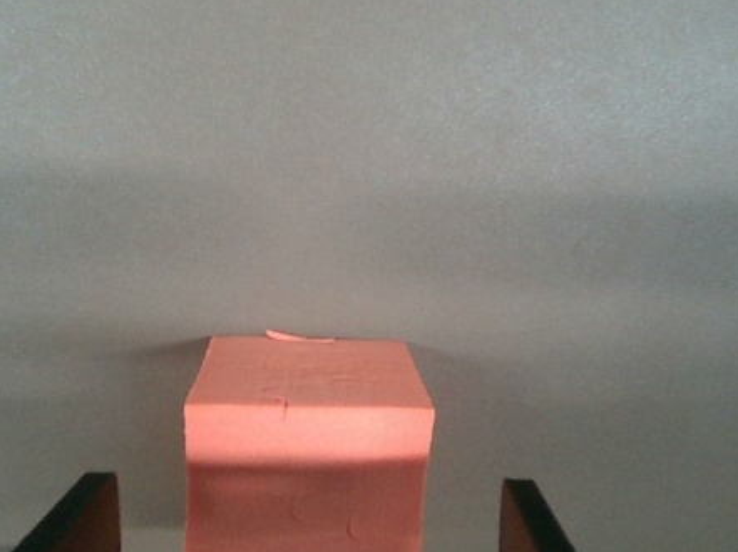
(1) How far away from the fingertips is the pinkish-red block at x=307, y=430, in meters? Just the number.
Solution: 0.03
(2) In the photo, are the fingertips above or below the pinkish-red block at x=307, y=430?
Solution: below
